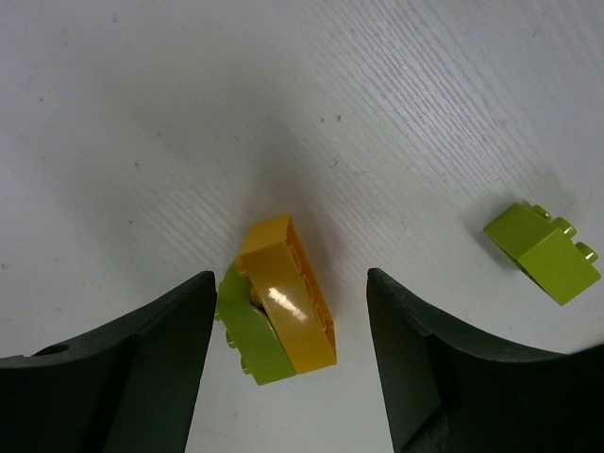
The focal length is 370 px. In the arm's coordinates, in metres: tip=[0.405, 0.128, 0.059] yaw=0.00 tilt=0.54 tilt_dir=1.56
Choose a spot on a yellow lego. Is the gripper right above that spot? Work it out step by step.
Yellow lego: at (283, 293)
Where the gripper would land: (290, 277)
Offset right in the picture ≈ -0.003 m
Offset up in the picture ≈ -0.007 m
Picture right, in the arm's axes = (cos(yaw), sin(yaw)) = (cos(0.00), sin(0.00)) = (1.000, 0.000)
Picture up, in the arm's axes = (-sin(yaw), cos(yaw)) = (0.000, 1.000)
Move = offset right · picture right + offset up · picture up = -0.003 · (1.000, 0.000) + (-0.007) · (0.000, 1.000) = (-0.003, -0.007) m
New position = tip + move = (0.405, 0.128) + (-0.003, -0.007) = (0.402, 0.121) m
Distance to move = √((-0.003)² + (-0.007)²) = 0.008 m
Lined up (within 0.02 m)? 0.008 < 0.02, so yes
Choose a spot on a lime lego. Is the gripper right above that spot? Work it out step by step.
Lime lego: at (247, 338)
Where the gripper would land: (290, 277)
Offset right in the picture ≈ -0.019 m
Offset up in the picture ≈ -0.030 m
Picture right, in the arm's axes = (cos(yaw), sin(yaw)) = (cos(0.00), sin(0.00)) = (1.000, 0.000)
Picture up, in the arm's axes = (-sin(yaw), cos(yaw)) = (0.000, 1.000)
Move = offset right · picture right + offset up · picture up = -0.019 · (1.000, 0.000) + (-0.030) · (0.000, 1.000) = (-0.019, -0.030) m
New position = tip + move = (0.405, 0.128) + (-0.019, -0.030) = (0.386, 0.098) m
Distance to move = √((-0.019)² + (-0.030)²) = 0.036 m
Lined up (within 0.02 m)? 0.036 ≥ 0.02, so no
